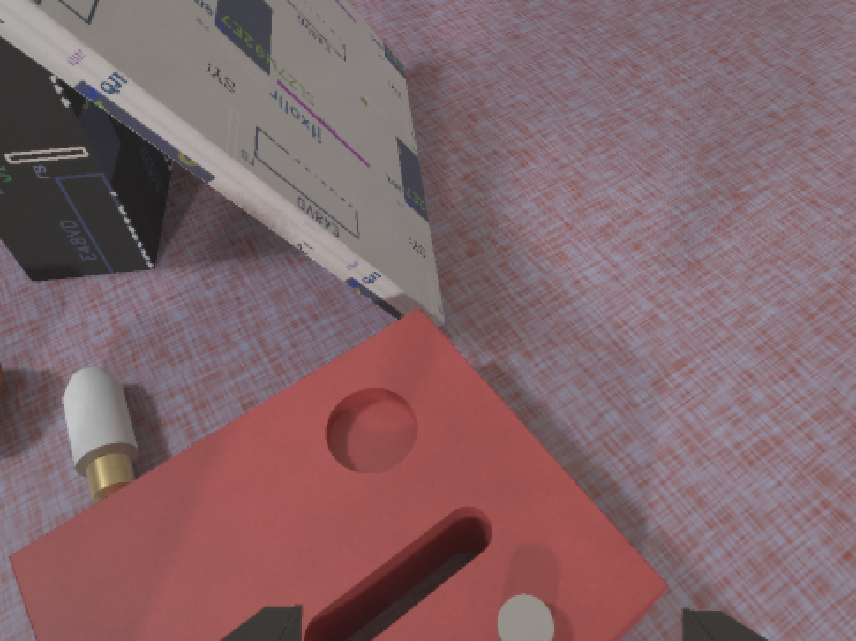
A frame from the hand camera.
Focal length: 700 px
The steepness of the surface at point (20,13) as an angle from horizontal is 90°.
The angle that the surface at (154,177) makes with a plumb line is 0°.
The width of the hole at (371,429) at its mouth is 1 in.
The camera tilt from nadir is 34°.
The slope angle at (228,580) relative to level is 0°.
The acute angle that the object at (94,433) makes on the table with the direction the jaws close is 62°.
